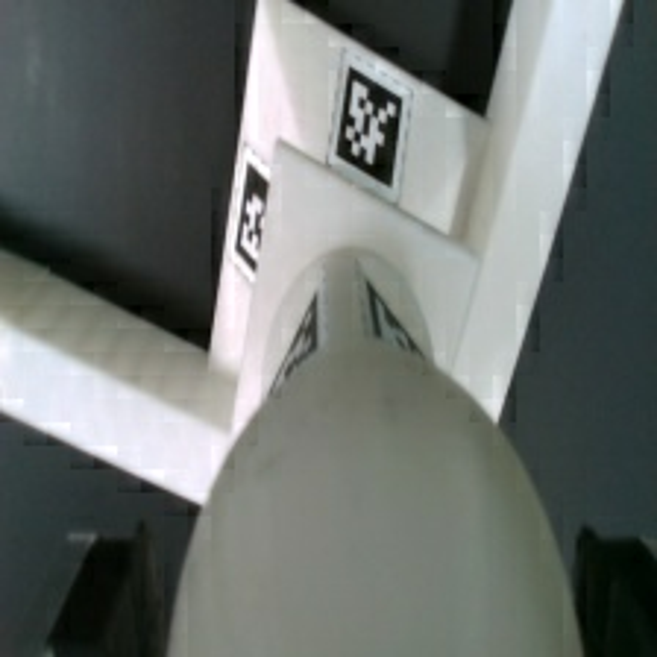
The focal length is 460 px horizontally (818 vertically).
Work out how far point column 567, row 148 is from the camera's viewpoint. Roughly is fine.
approx. 15 centimetres
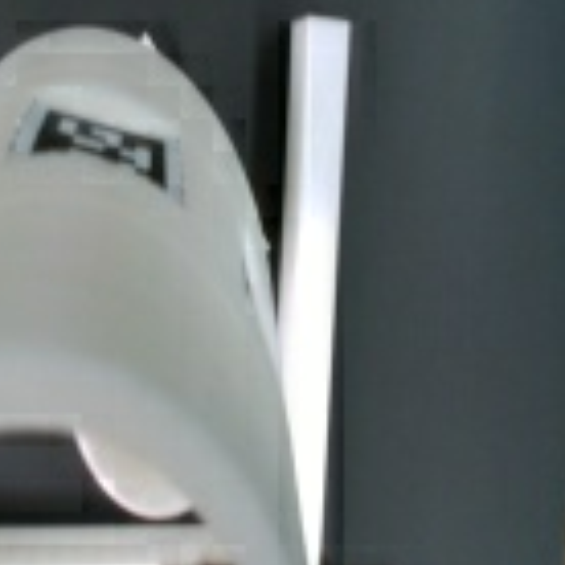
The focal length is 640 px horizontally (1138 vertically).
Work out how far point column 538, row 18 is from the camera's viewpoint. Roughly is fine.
approx. 36 centimetres
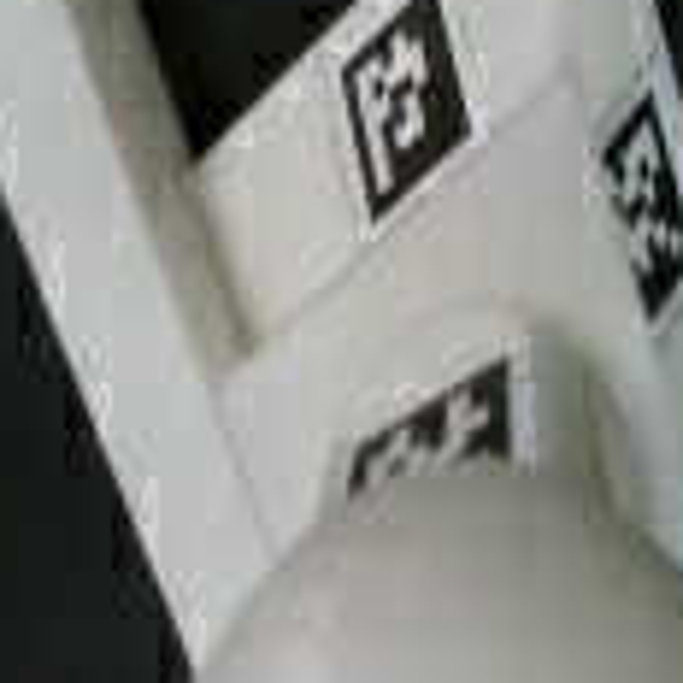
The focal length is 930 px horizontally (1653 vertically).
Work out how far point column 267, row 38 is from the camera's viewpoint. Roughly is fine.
approx. 19 centimetres
